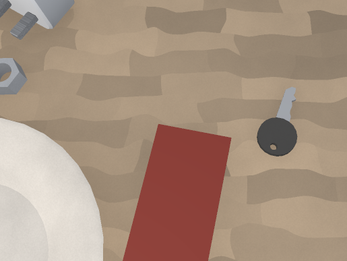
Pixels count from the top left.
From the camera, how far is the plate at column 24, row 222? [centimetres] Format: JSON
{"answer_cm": 19.1}
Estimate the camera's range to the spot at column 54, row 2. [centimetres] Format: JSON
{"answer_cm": 22.0}
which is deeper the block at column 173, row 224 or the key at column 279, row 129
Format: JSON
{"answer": "key"}
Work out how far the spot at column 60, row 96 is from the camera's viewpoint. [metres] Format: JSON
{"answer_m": 0.219}
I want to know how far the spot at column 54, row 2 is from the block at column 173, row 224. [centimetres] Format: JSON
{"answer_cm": 15.1}
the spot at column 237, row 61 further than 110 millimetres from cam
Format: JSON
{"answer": true}
